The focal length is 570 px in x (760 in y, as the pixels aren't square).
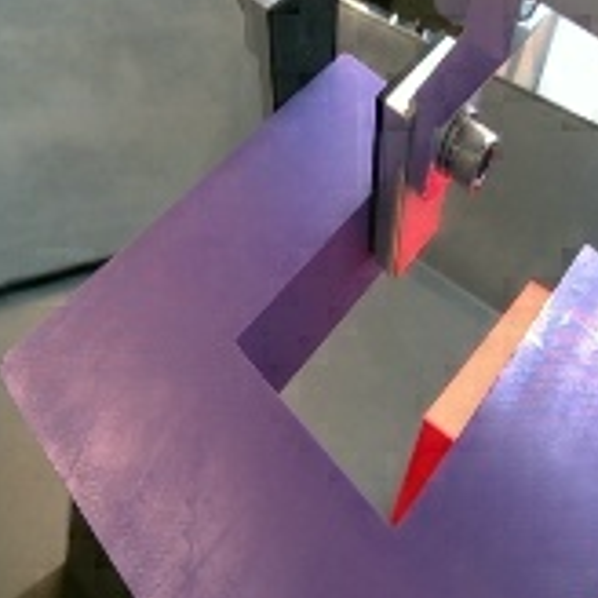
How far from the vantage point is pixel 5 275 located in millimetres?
321

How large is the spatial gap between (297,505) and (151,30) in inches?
16.68

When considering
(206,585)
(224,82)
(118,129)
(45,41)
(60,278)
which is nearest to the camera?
(206,585)

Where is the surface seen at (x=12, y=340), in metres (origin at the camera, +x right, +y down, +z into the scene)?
(-0.149, 0.016, 0.299)

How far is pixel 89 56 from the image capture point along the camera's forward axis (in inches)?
15.89

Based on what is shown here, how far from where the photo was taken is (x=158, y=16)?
468mm

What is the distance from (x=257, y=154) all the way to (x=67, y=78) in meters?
0.305

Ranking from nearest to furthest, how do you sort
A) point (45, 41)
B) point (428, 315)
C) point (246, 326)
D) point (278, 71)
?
point (246, 326), point (278, 71), point (45, 41), point (428, 315)

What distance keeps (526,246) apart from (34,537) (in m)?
0.438

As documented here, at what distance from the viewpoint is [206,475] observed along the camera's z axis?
0.098 meters

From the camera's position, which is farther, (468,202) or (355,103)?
(468,202)

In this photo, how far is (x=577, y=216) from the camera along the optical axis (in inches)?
19.35

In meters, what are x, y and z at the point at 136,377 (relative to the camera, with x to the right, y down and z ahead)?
(-0.030, 0.011, 0.107)

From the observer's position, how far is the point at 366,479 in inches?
11.87

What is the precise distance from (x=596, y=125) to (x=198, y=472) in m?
0.493

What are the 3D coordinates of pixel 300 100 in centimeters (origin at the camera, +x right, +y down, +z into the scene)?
(0.1, -3.7, 14.1)

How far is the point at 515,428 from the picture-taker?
10.1cm

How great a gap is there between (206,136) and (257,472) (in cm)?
40.3

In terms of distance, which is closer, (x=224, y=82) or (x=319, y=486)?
(x=319, y=486)

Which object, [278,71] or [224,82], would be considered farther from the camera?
[224,82]

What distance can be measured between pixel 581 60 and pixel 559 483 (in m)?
0.620

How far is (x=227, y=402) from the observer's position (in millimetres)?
105

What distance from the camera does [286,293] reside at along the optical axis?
11.7 cm
